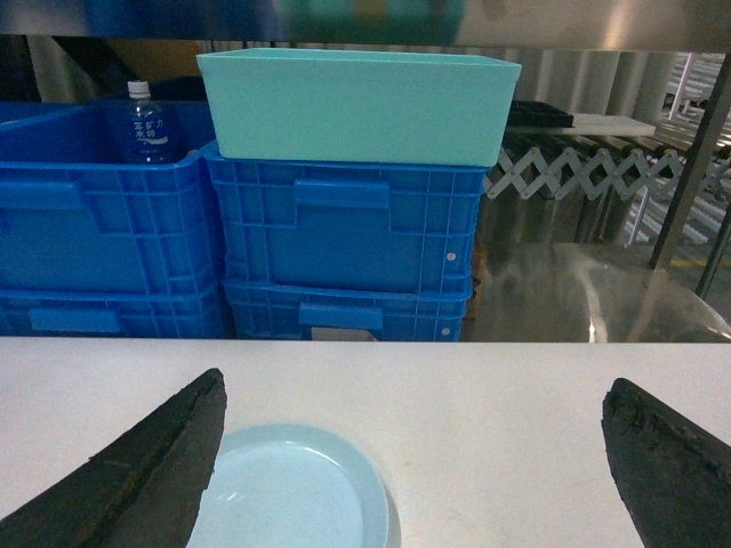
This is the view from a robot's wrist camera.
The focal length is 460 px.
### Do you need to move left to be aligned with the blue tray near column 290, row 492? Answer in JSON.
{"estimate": true}

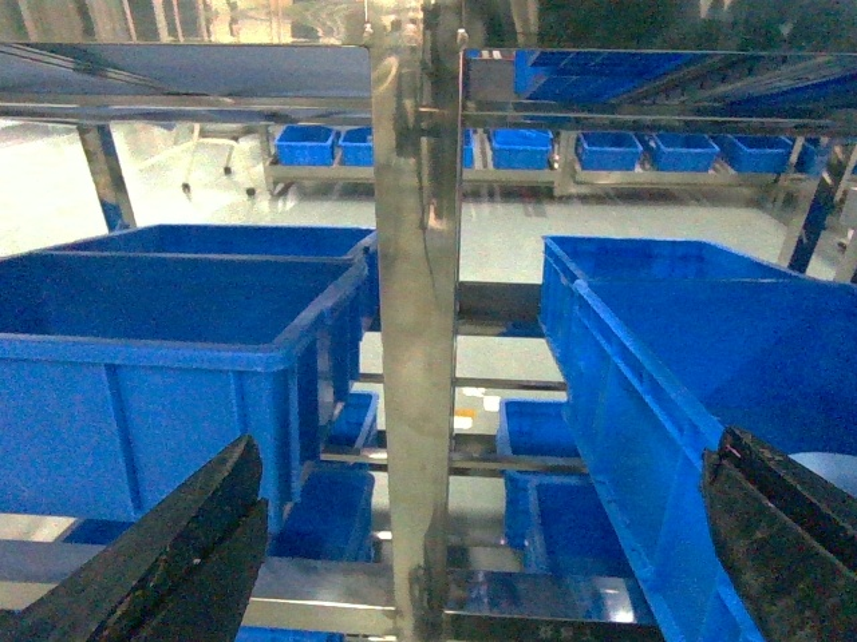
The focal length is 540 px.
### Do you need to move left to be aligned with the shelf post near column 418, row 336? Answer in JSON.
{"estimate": true}

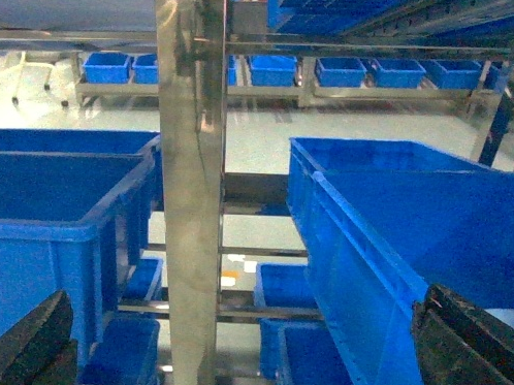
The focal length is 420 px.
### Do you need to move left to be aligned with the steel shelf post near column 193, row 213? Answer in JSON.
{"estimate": true}

